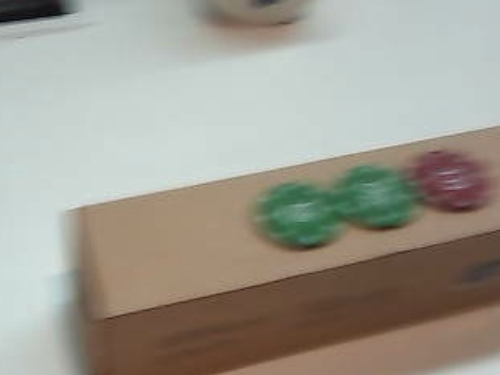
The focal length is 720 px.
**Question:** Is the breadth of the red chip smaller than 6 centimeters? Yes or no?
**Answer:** yes

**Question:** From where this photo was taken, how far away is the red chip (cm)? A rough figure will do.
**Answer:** approximately 34 centimeters

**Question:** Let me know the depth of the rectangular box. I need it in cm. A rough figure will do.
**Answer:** approximately 33 centimeters

